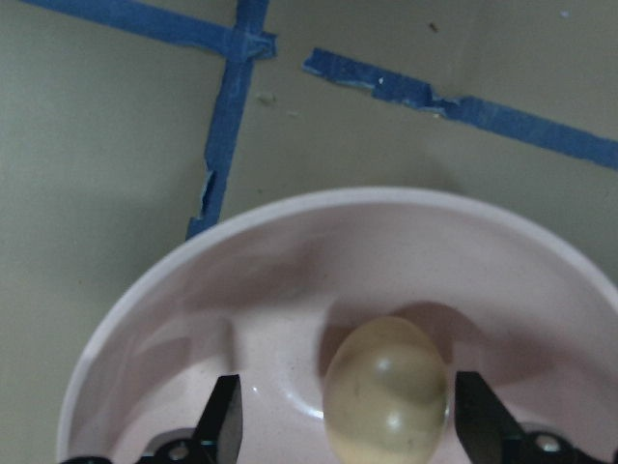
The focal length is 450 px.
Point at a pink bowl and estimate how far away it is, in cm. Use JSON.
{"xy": [194, 291], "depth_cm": 15.4}
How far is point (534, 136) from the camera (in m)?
0.159
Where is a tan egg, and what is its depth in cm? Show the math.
Position in the image: (386, 388)
Edge pixels: (323, 390), (448, 390)
Size in the image = 448 - 323 = 125 px
True size ~ 4.1 cm
Distance from the camera = focal length * true size / size in the image = 450 * 4.1 / 125 = 14.8 cm
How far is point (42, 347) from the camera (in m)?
0.171
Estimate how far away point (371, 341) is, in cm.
14.8
